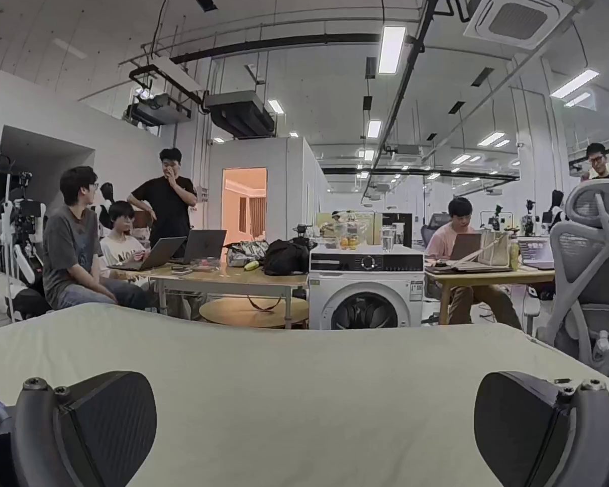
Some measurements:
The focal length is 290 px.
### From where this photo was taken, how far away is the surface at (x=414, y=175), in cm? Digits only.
777

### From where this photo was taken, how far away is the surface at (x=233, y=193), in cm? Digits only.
673

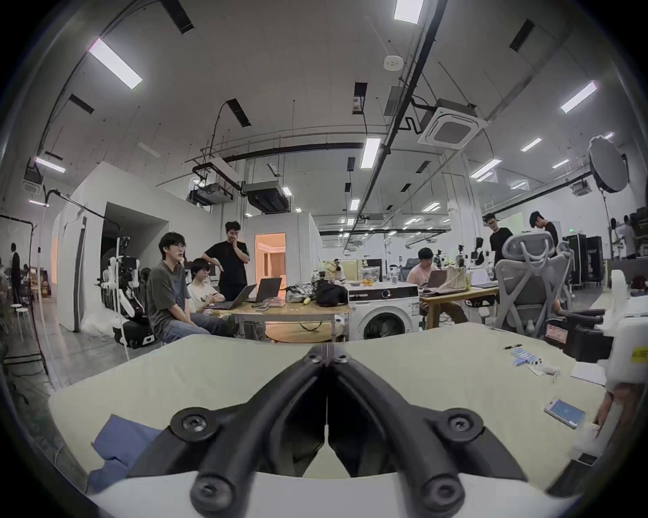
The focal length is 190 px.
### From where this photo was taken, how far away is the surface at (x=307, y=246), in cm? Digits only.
647

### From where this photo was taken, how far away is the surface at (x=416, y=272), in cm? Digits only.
235

